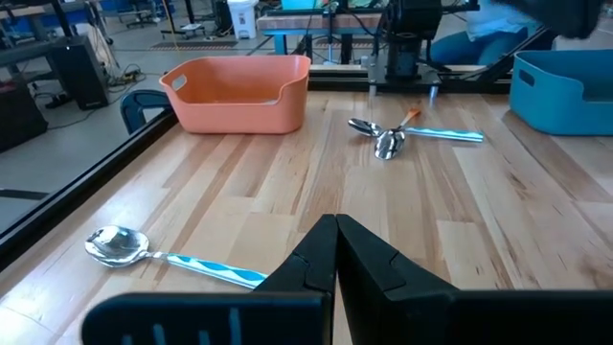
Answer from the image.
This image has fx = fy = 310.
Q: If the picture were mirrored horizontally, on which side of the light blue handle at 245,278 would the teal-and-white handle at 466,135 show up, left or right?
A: left
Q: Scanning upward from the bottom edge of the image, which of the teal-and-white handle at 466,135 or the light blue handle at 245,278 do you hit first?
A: the light blue handle
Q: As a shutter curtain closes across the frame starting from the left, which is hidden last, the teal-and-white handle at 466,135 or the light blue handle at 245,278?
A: the teal-and-white handle
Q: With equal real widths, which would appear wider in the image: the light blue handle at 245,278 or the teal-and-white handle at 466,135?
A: the light blue handle
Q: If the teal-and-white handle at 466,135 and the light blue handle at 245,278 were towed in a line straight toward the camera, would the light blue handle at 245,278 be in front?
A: yes
